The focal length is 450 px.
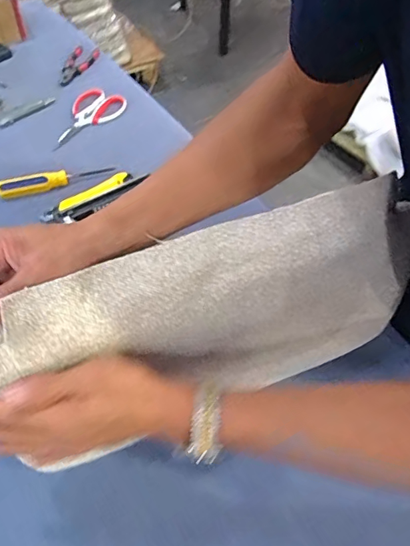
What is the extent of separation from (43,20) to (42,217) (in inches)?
26.35

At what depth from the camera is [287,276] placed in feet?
1.375

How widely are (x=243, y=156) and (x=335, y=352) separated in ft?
0.896

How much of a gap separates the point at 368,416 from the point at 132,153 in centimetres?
63.4

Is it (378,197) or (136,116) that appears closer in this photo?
(378,197)

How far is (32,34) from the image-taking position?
1081 millimetres

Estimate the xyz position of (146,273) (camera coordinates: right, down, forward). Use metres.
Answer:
(-0.048, 0.000, 0.372)

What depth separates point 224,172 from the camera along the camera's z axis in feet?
1.289

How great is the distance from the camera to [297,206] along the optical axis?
1.394 ft

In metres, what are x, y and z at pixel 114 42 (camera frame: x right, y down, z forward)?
(-0.437, -1.100, 2.191)

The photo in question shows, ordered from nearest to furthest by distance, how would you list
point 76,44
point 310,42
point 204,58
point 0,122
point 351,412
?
point 351,412
point 310,42
point 0,122
point 76,44
point 204,58

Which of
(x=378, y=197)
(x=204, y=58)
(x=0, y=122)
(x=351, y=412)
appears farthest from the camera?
(x=204, y=58)

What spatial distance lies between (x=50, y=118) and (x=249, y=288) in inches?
26.22

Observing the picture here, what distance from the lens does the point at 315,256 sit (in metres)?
0.428

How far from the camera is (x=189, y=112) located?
8.129 feet

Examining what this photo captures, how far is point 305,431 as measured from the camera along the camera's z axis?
33.9cm

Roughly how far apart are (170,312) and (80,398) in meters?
0.103

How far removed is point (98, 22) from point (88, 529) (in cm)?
213.2

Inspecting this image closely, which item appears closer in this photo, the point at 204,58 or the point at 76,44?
the point at 76,44

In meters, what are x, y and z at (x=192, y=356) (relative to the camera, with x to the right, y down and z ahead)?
(-0.012, 0.078, 0.420)

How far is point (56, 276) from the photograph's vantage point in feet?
1.093

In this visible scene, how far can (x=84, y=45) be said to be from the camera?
3.505 ft
